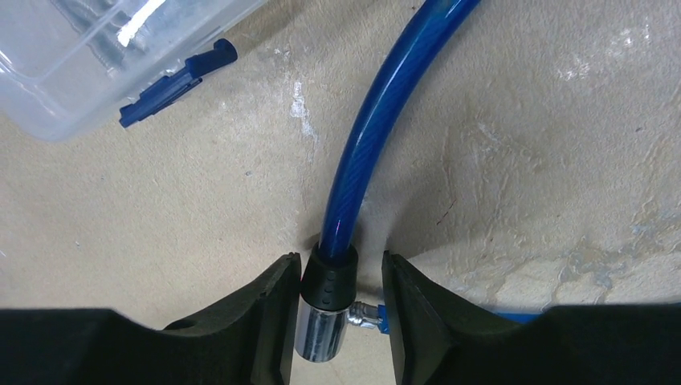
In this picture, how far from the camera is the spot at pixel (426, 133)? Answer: 12.1 cm.
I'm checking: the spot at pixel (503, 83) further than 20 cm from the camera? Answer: No.
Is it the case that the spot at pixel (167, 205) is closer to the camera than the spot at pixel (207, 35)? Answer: No.
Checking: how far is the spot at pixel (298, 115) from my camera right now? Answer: 12.5 cm.
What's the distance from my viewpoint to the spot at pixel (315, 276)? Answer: 13.9 cm.
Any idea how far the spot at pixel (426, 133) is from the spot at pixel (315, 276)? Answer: 6.9 cm.
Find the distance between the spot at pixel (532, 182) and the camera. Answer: 12.5 cm.
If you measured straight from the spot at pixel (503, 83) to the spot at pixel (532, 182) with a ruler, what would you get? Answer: 3.9 cm.
